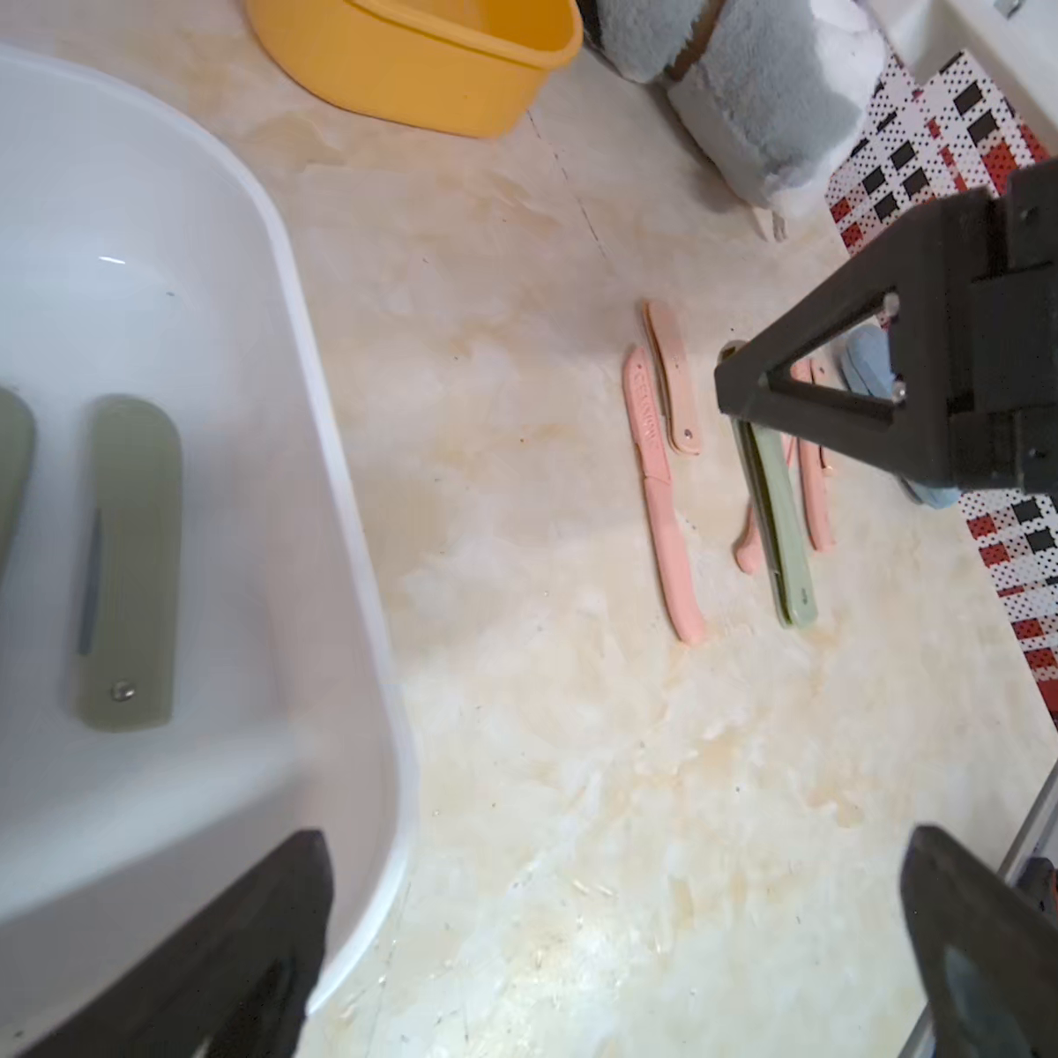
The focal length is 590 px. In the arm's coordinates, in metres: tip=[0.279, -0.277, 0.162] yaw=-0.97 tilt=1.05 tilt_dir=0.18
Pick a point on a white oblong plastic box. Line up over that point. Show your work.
White oblong plastic box: at (49, 244)
Where the gripper would land: (362, 841)
Offset right in the image ≈ -0.135 m
Offset up in the image ≈ 0.173 m
Image right, in the arm's axes = (cos(yaw), sin(yaw)) = (cos(-0.97), sin(-0.97)) = (0.565, -0.825)
Image up, in the arm's axes = (-sin(yaw), cos(yaw)) = (0.825, 0.565)
Move = offset right · image right + offset up · image up = -0.135 · (0.565, -0.825) + 0.173 · (0.825, 0.565) = (0.066, 0.209) m
Goal = tip + move = (0.279, -0.277) + (0.066, 0.209) = (0.345, -0.068) m
Distance to move = √(0.066² + 0.209²) = 0.219 m
Already lined up (within 0.02 m)? 0.219 ≥ 0.02, so no
